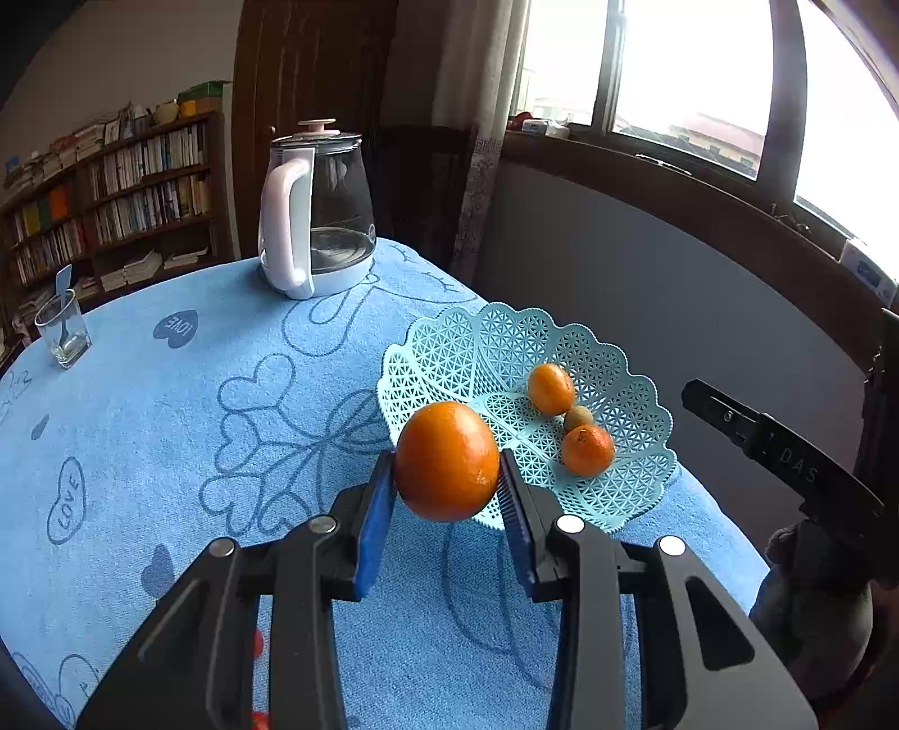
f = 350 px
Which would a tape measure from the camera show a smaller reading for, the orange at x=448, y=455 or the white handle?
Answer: The orange
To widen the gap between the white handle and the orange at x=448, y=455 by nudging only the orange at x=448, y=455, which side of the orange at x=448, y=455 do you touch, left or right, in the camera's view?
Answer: Left
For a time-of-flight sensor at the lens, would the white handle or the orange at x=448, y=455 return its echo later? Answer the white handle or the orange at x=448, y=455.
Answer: The white handle
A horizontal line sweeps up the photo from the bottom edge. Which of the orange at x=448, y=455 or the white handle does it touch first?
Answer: The orange
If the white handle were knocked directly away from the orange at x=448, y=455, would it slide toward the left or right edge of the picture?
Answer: Left
